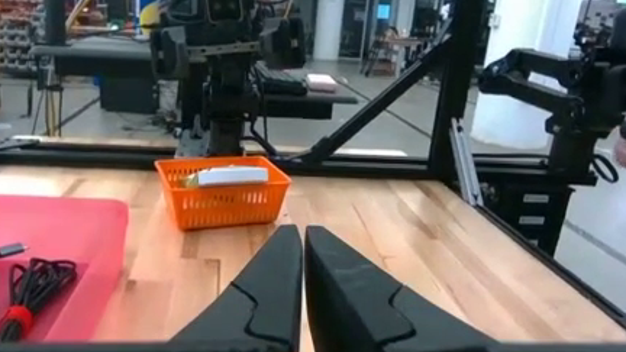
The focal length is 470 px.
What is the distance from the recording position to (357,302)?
7.1 cm

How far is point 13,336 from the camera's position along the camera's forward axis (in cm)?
22.7

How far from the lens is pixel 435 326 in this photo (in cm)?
6.5

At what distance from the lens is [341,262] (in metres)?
0.086

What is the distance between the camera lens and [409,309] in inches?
2.72

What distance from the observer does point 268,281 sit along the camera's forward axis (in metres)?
0.076

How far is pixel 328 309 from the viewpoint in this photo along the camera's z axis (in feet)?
0.272

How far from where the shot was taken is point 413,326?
6.4 cm
